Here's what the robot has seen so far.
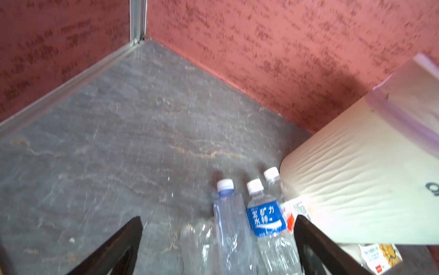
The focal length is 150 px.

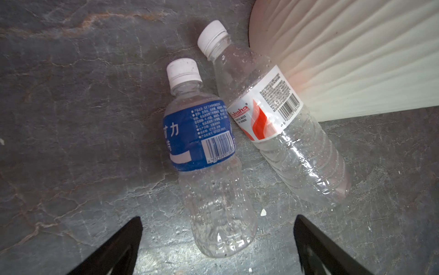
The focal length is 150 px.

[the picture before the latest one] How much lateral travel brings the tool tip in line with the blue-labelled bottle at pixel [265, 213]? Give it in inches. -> Right 3.4 inches
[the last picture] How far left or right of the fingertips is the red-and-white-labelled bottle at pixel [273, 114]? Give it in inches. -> Right 2.2 inches
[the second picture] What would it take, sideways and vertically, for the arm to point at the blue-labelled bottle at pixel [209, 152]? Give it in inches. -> Left 0.2 inches, then up 0.9 inches
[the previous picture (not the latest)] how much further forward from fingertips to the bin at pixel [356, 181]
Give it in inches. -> Approximately 5.0 inches
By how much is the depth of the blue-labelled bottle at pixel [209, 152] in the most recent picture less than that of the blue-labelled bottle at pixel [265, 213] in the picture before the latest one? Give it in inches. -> 6.0 inches
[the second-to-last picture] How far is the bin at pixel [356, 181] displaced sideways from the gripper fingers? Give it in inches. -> Right 8.9 inches
